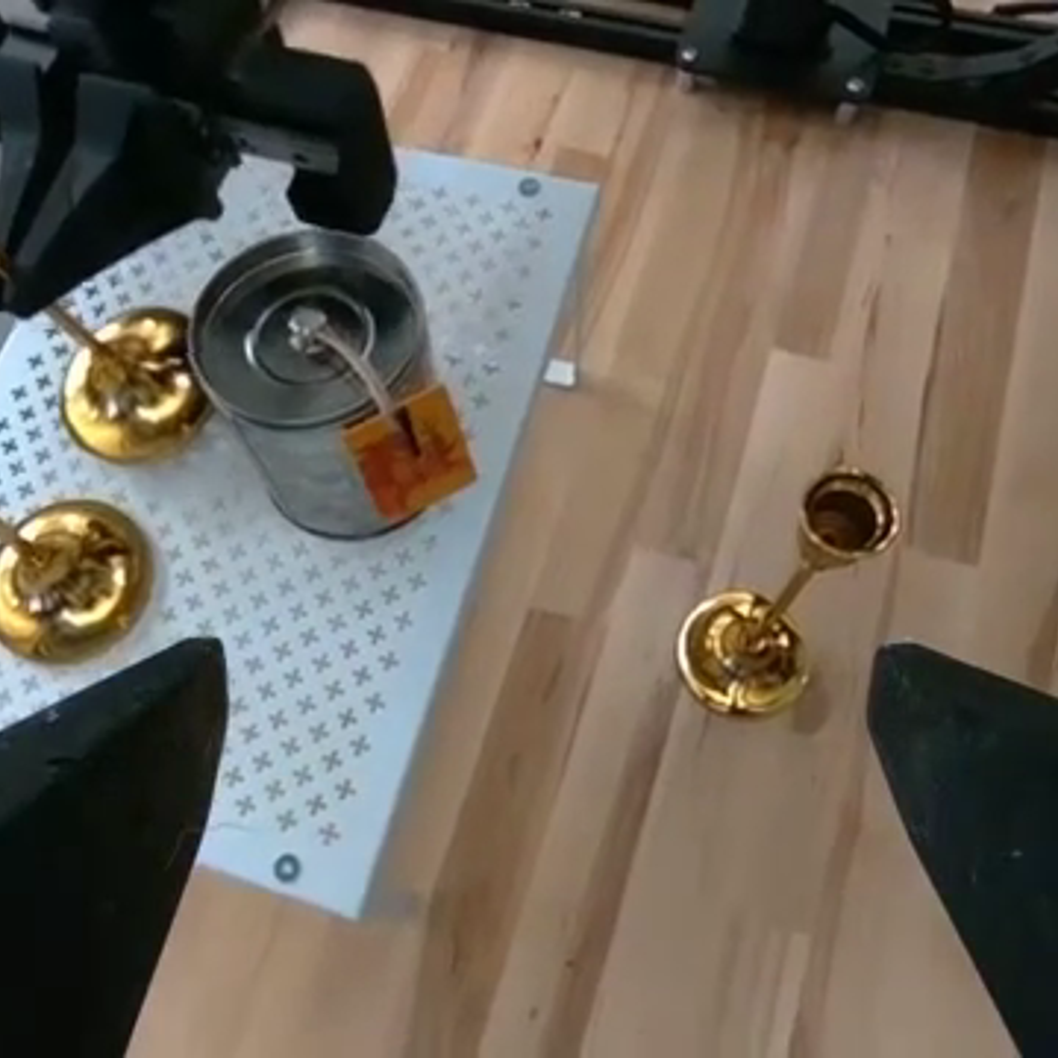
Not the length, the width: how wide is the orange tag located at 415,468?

3.5 cm

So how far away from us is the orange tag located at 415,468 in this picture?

Approximately 31.1 cm.

